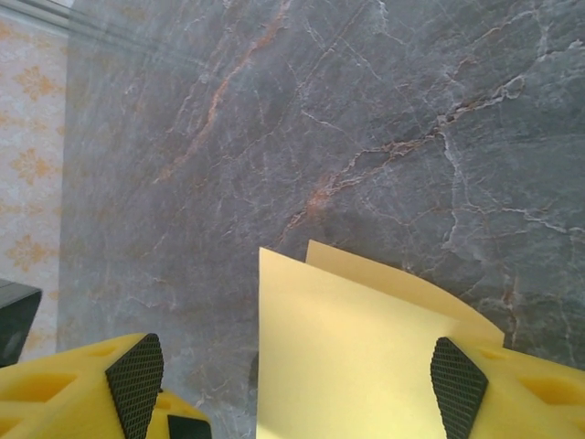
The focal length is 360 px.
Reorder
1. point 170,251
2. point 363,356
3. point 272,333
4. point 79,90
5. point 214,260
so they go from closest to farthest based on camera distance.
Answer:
1. point 363,356
2. point 272,333
3. point 214,260
4. point 170,251
5. point 79,90

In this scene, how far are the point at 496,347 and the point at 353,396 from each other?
0.245 ft

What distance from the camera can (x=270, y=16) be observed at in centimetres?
19.2

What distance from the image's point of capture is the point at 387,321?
13.0cm

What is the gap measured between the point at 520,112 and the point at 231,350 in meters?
0.180

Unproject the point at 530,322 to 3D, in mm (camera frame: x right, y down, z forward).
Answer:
(67, 30, 101)

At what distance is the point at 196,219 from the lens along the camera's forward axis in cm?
24.1

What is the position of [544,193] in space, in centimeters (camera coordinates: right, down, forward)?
(7.0, -0.7, 10.0)

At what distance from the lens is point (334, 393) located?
14.7cm

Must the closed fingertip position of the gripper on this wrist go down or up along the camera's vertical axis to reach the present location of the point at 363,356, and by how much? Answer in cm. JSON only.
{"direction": "down", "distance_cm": 1.8}

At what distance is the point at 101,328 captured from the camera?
1.248 feet

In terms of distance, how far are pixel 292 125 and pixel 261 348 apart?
0.114 meters

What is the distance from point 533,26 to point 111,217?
1.248 feet

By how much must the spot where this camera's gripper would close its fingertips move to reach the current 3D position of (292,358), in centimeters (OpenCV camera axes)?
(-0.2, 3.1, 7.2)

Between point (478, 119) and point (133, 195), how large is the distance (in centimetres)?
29.7

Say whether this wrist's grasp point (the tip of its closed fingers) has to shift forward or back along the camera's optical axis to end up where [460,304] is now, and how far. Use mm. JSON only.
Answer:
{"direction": "forward", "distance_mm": 21}

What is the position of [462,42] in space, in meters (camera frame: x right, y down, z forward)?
(0.055, -0.058, 0.117)

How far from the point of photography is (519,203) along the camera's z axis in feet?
0.340

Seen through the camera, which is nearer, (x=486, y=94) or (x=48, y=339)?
(x=486, y=94)

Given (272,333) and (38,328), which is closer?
(272,333)

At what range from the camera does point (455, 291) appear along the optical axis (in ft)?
0.380

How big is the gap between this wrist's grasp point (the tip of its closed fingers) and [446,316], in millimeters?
53

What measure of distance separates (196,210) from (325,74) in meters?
0.129

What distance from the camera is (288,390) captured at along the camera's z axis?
0.167m

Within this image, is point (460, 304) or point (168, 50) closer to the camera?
point (460, 304)

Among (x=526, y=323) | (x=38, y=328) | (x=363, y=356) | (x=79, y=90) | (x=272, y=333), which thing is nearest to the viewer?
(x=526, y=323)

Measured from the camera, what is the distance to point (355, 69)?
0.489 feet
